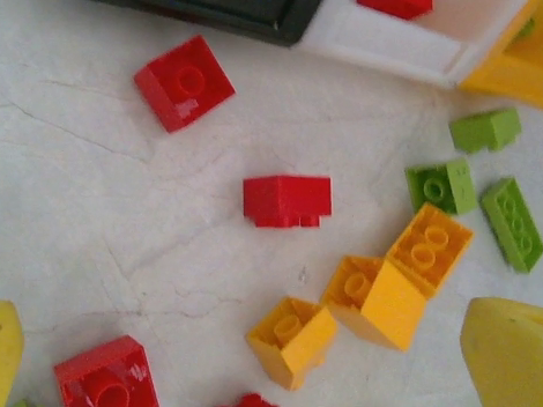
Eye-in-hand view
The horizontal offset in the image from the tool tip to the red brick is 2.2 cm to the right.
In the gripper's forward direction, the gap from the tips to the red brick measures 10.8 cm.
